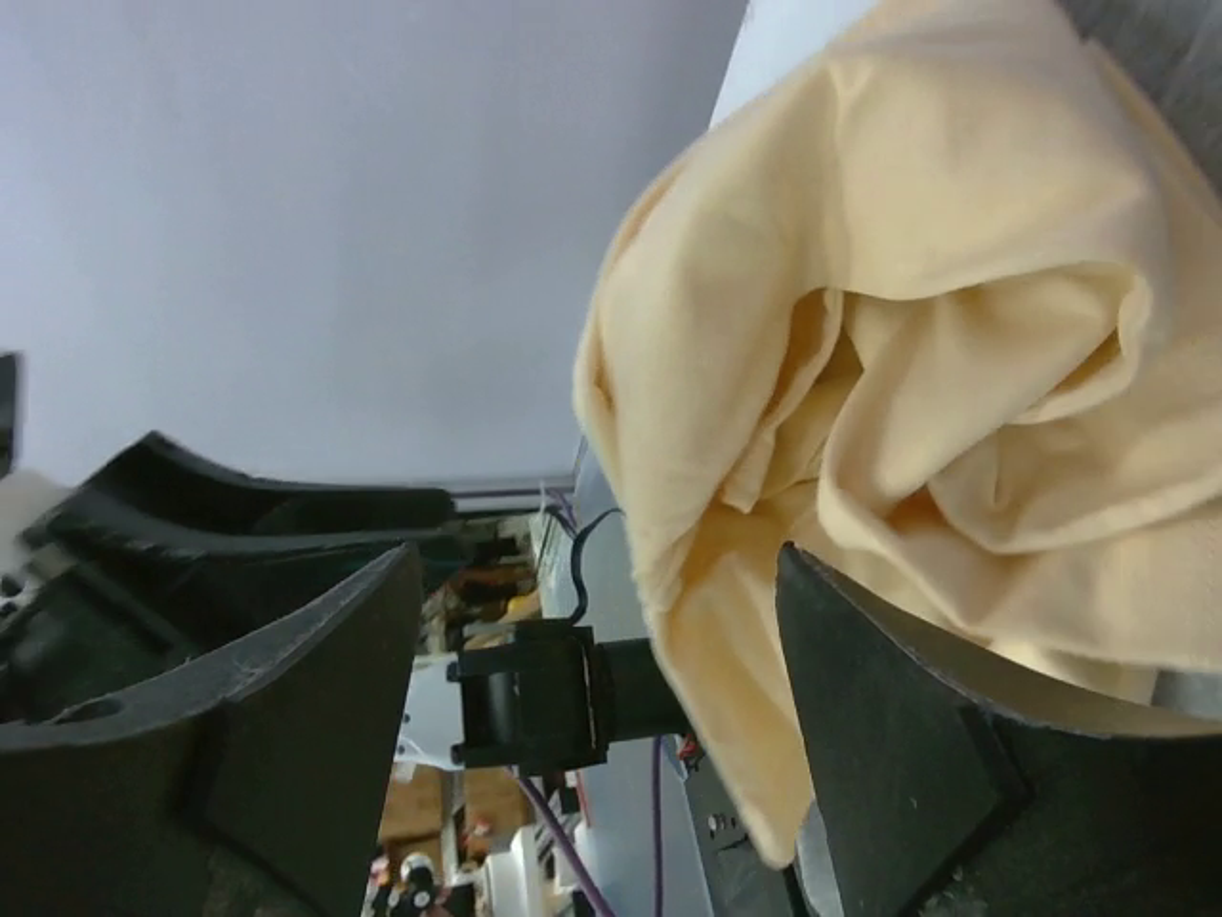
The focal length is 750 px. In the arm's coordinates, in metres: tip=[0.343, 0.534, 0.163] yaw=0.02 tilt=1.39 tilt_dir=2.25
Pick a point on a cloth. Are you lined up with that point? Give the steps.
Cloth: pixel (902, 335)
Going straight down, the gripper lands at: (1021, 546)
Offset right in the picture: about -0.023 m
Offset up in the picture: about 0.055 m
Picture right, in the arm's axes = (cos(yaw), sin(yaw)) = (cos(0.02), sin(0.02)) = (1.000, 0.020)
Picture up, in the arm's axes = (-sin(yaw), cos(yaw)) = (-0.020, 1.000)
Move = offset right * picture right + offset up * picture up = -0.023 * (1.000, 0.020) + 0.055 * (-0.020, 1.000) = (-0.024, 0.055) m
New position = tip + move = (0.343, 0.534) + (-0.024, 0.055) = (0.319, 0.589) m
Length of the move = sqrt((-0.024)^2 + 0.055^2) = 0.060 m
Lined up (within 0.02 m)? 0.060 >= 0.02, so no
